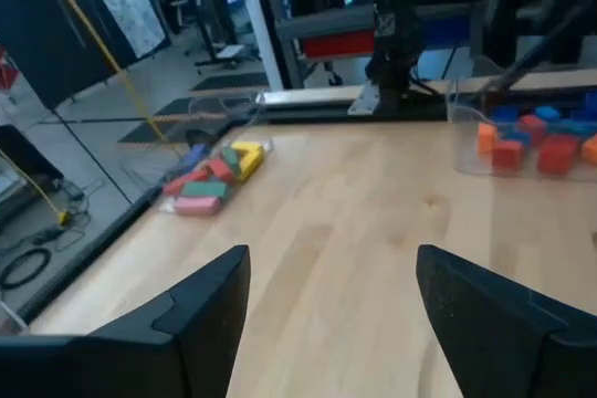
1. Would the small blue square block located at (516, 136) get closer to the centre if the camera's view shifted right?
yes
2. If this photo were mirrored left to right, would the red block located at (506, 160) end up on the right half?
no
